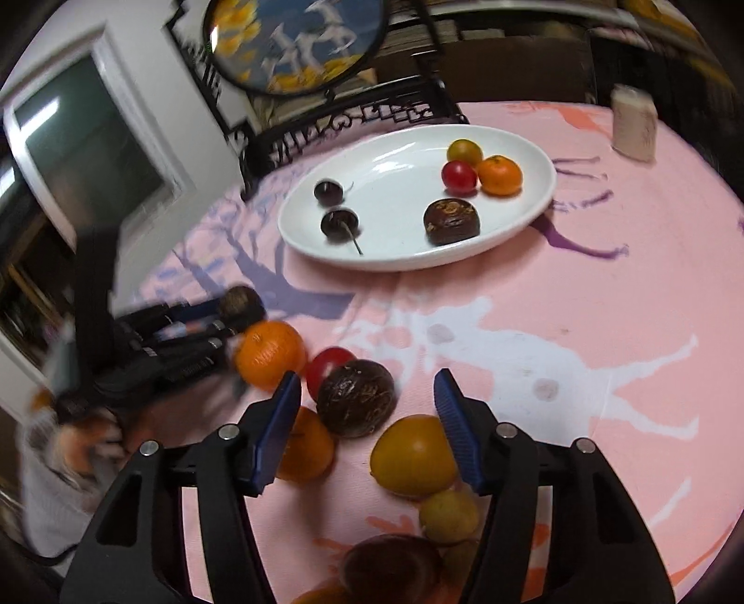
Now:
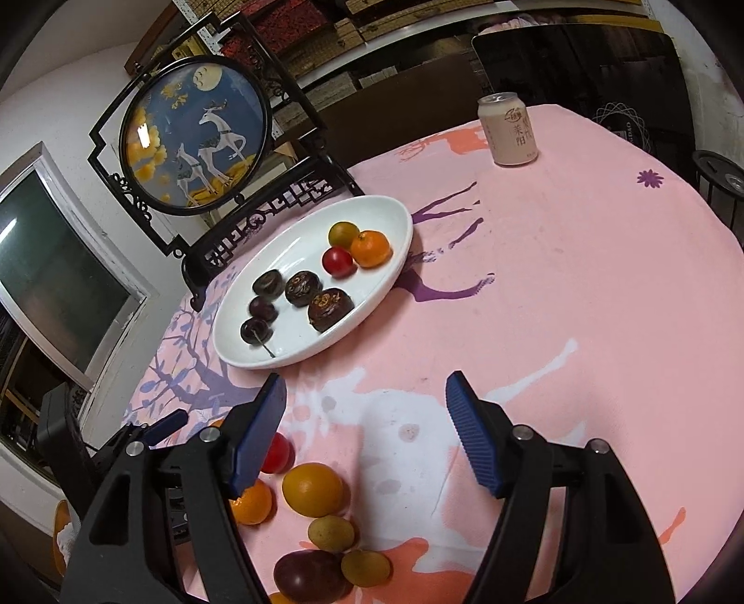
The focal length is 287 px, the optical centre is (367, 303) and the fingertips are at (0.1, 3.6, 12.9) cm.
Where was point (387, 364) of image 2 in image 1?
[520, 302]
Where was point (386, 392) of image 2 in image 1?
[520, 335]
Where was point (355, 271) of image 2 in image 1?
[475, 194]
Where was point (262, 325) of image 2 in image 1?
[352, 220]
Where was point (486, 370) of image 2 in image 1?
[626, 339]
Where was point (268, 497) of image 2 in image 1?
[328, 445]
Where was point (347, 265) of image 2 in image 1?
[471, 183]
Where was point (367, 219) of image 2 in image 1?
[493, 148]
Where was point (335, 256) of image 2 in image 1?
[459, 169]
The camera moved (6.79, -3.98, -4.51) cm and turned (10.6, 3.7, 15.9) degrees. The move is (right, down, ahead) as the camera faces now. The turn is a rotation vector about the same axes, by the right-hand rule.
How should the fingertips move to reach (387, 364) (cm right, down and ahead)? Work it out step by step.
Same point in image 1: (520, 302)
Lens distortion: too large to triangulate
Depth by eye ≈ 20.5 cm
Right of the camera = (x − centre x) × depth ÷ focal length = (387 − 367) × 20.5 ÷ 287 = 1.4 cm
Down from the camera = (y − centre y) × depth ÷ focal length = (364 − 303) × 20.5 ÷ 287 = 4.4 cm
From the fingertips = (right, down, depth) − fingertips = (1.4, 4.4, 20.5) − (0.1, 3.6, 12.9) = (1.3, 0.8, 7.6) cm
Between the fingers? no
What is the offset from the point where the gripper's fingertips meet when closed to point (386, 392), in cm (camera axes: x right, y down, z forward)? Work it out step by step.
Same point in image 1: (520, 335)
Lens distortion: too large to triangulate
Depth by eye ≈ 18.8 cm
Right of the camera ≈ 1.3 cm
Down from the camera ≈ 6.1 cm
From the fingertips = (right, down, depth) − fingertips = (1.3, 6.1, 18.8) − (0.1, 3.6, 12.9) = (1.2, 2.5, 5.9) cm
Between the fingers? no
